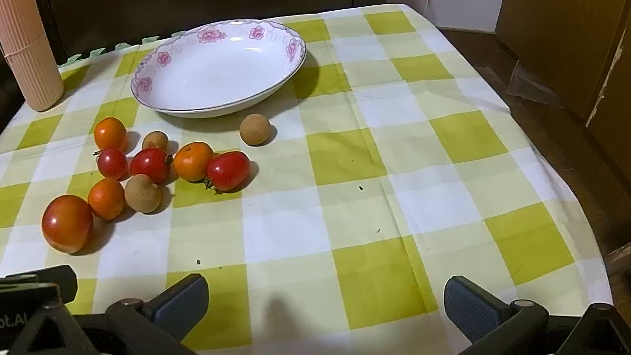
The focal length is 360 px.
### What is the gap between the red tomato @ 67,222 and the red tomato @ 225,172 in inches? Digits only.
3.5

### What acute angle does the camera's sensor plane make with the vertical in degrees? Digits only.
48

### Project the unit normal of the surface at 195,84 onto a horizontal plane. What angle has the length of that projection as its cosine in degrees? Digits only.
86

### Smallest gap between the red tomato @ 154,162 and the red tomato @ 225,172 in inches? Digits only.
1.3

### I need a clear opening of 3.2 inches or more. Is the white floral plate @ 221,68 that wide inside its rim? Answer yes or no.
Yes

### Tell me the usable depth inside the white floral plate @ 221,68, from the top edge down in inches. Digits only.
1.1

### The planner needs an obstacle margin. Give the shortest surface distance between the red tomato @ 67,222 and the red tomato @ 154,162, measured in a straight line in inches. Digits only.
1.9

